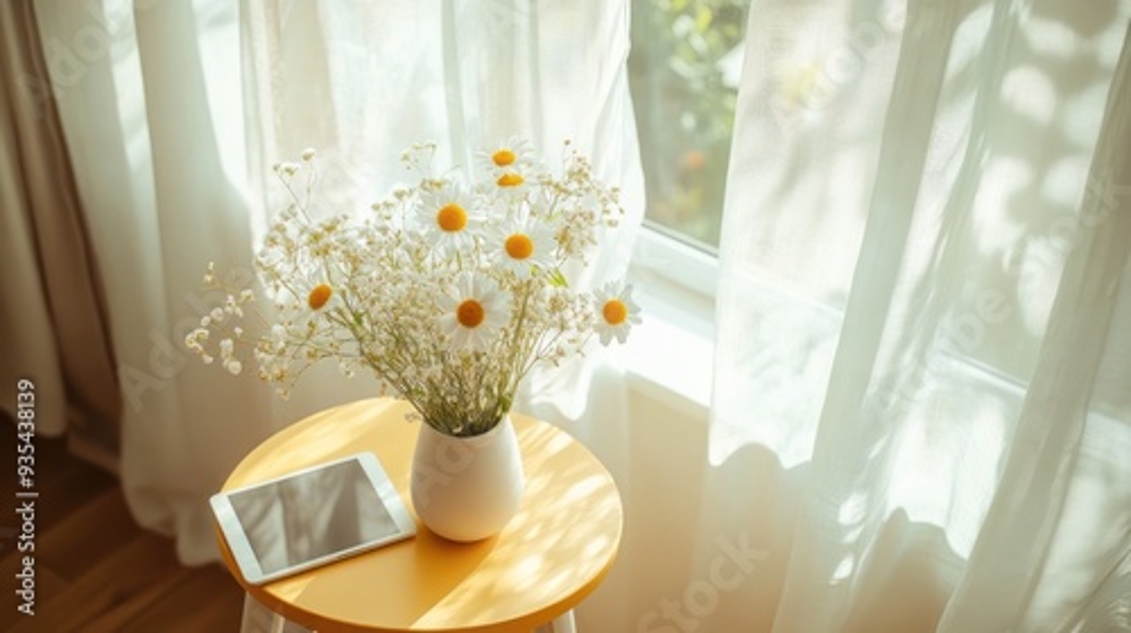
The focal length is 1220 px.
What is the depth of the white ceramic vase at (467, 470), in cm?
135.0
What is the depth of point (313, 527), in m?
1.419
